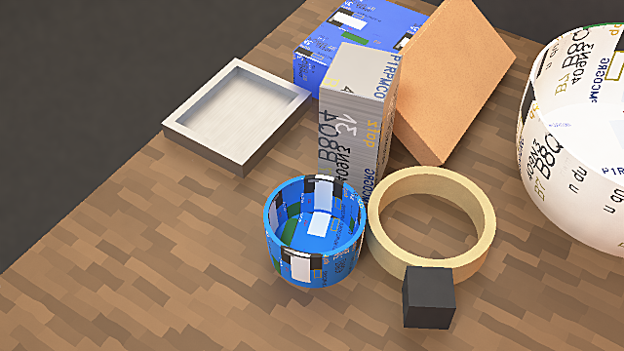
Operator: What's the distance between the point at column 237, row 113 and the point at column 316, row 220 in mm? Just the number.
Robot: 129
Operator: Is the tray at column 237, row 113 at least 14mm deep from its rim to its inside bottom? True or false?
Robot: False.
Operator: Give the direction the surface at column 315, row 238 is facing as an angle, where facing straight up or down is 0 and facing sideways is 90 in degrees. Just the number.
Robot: 0
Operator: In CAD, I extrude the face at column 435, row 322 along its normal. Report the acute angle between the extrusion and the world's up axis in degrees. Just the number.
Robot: 90
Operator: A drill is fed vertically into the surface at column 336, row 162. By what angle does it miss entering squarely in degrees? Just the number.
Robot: 90
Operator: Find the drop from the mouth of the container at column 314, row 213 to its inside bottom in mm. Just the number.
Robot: 38
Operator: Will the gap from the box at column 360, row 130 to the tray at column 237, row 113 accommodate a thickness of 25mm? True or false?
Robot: True.
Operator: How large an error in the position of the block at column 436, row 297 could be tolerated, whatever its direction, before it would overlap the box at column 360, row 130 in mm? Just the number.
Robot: 74
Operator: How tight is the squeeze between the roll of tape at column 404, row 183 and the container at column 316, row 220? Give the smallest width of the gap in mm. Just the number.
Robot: 5
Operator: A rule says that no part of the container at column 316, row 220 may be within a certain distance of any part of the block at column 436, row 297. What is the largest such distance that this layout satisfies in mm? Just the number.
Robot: 35
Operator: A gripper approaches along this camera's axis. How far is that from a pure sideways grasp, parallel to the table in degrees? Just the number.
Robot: 50
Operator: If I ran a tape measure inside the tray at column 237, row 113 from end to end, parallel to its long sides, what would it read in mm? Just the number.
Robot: 84
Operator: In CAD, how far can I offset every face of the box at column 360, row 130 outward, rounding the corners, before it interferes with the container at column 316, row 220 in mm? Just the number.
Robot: 17
